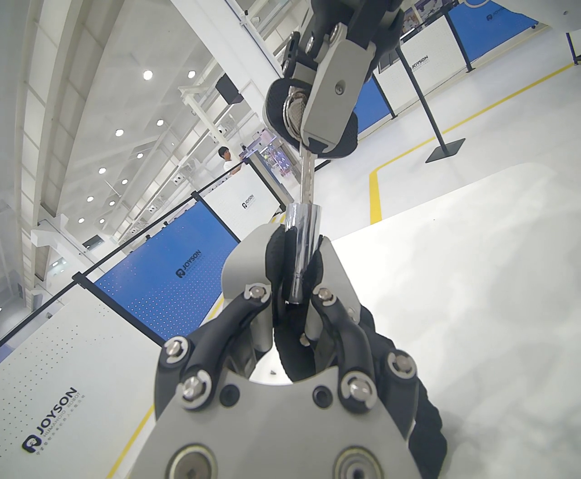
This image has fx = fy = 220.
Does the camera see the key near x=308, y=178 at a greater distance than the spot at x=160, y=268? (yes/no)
no
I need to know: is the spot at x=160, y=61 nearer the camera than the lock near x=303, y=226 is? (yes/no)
no
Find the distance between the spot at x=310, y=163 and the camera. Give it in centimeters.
11.6 cm
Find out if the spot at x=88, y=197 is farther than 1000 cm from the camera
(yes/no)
no
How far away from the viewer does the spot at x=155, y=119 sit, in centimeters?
542.7 cm
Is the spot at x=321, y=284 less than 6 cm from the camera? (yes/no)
no
